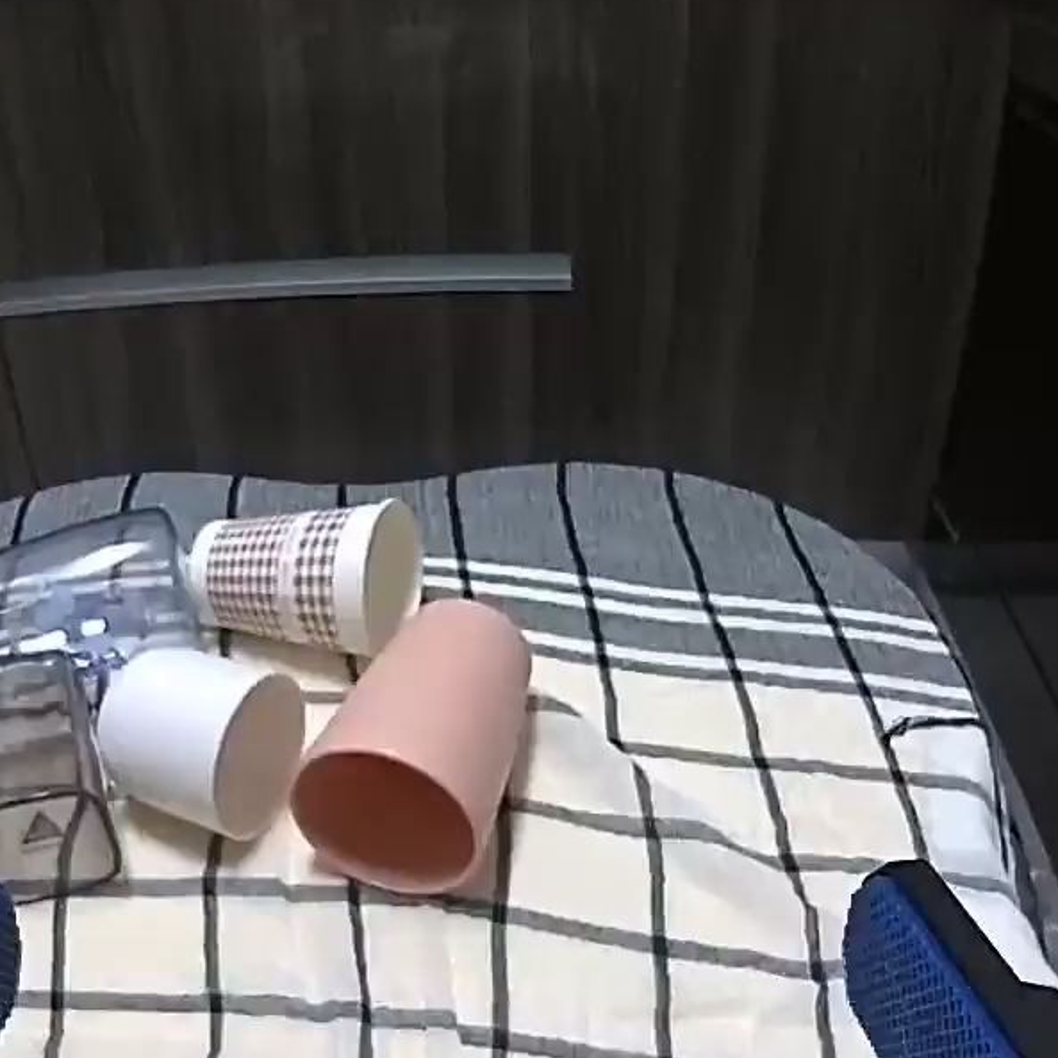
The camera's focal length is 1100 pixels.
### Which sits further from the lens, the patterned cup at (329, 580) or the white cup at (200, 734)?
The patterned cup

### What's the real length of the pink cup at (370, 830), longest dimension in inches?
Approximately 4.6 inches

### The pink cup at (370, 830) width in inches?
Approximately 2.6 inches

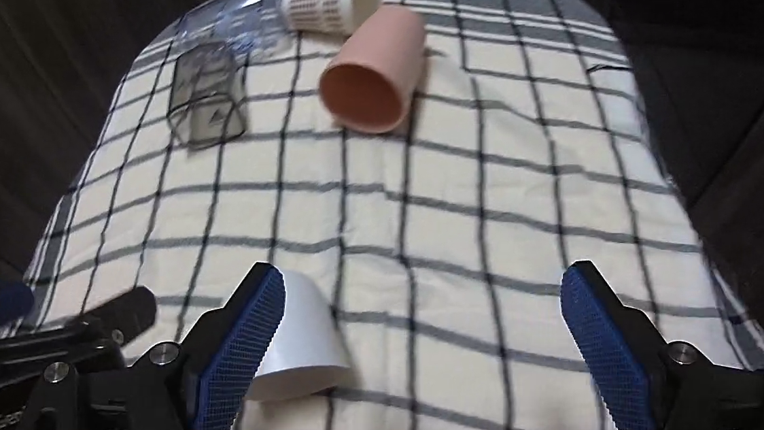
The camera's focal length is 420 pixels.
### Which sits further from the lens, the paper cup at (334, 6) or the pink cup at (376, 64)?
The paper cup

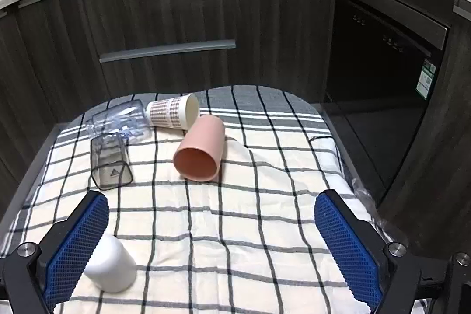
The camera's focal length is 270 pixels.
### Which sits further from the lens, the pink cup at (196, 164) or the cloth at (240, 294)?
The pink cup

